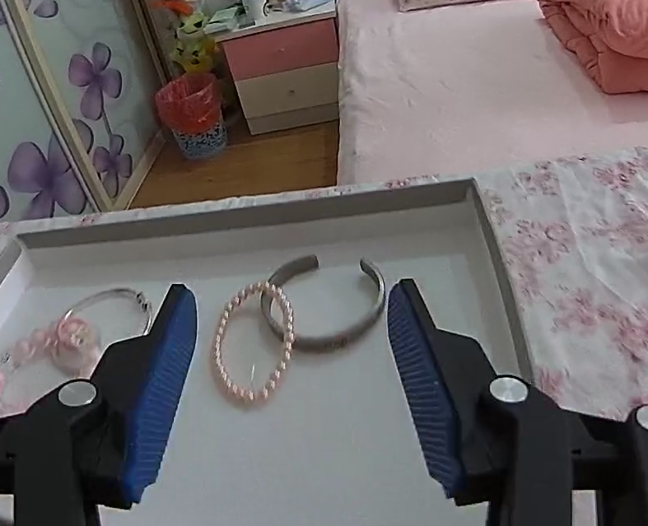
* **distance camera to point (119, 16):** 1.81 metres
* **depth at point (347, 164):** 0.97 metres
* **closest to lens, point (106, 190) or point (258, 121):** Point (106, 190)
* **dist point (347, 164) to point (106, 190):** 1.11 metres
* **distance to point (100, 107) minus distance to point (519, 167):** 1.34 metres
